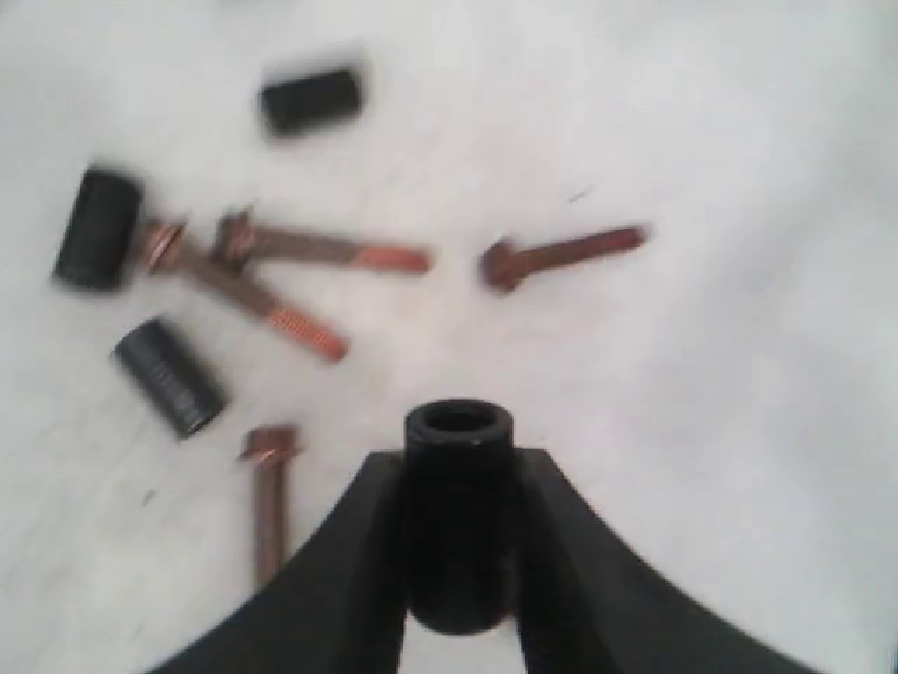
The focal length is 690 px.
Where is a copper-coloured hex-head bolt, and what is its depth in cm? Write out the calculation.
Position in the image: (170, 249)
Edges: (146, 238), (329, 328)
Apparent size = √((329 − 146)² + (328 − 238)²) = 204 px
Physical size ≈ 6.5 cm
Depth = focal length × physical size ÷ apparent size = 690 × 6.5 ÷ 204 = 22.0 cm
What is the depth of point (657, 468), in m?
0.28
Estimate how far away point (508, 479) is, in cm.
10.4
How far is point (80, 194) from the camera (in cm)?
21.5
